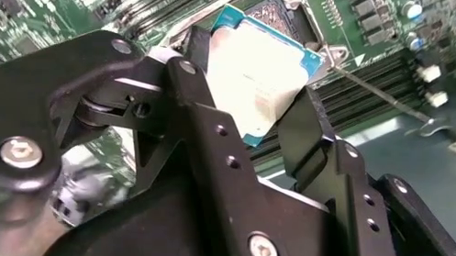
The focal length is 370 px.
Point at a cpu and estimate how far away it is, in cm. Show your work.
Pixel: (256, 74)
Edge pixels: (212, 35), (290, 104)
Size in the image = sqrt((290 - 212)^2 + (104 - 35)^2) = 104 px
True size: about 4.5 cm
Depth = focal length * true size / size in the image = 370 * 4.5 / 104 = 16.0 cm
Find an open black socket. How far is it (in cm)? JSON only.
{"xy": [295, 5], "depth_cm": 20.8}
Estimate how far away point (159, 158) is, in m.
0.10
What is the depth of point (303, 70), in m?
0.15
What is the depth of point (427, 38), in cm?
21.9
